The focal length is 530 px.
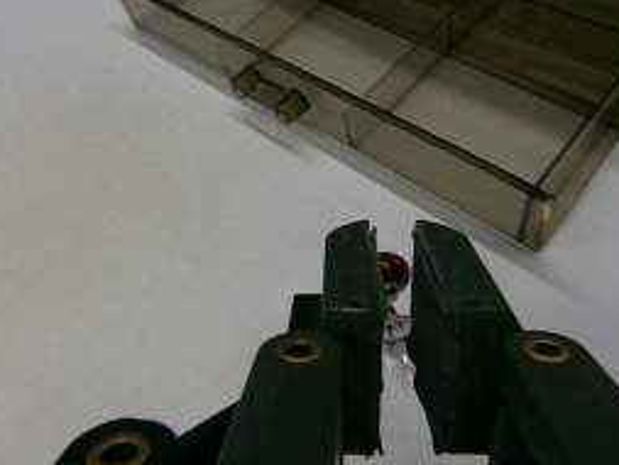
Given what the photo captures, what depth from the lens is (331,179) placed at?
19.9 cm

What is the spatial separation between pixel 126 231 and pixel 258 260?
55mm

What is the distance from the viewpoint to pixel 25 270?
0.202 metres

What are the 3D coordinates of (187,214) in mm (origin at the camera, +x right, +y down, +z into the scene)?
(-45, -7, 203)

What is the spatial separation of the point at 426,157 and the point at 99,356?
12.3 centimetres

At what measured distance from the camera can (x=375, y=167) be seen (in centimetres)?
19.9

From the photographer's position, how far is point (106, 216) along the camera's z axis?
0.688ft

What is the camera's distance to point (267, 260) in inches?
7.26

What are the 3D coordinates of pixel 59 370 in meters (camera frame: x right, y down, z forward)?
(-0.080, 0.044, 0.176)

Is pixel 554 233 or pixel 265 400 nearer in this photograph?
pixel 265 400

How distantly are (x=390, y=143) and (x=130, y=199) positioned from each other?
104mm

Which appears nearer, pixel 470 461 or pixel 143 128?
pixel 470 461

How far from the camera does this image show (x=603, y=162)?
0.180m

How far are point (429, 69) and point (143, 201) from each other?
12.8 cm

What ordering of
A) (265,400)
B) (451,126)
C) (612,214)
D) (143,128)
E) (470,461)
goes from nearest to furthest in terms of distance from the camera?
1. (265,400)
2. (470,461)
3. (612,214)
4. (451,126)
5. (143,128)

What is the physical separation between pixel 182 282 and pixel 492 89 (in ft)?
0.461

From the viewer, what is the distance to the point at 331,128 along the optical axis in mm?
204

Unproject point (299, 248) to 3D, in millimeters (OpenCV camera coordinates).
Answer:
(-3, 5, 184)

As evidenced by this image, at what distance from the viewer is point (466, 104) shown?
0.206 m

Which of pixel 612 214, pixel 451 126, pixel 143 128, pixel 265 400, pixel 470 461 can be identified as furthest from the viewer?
pixel 143 128

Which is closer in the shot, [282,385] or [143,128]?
[282,385]

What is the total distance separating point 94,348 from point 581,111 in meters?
0.191

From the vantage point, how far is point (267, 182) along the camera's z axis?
0.204m
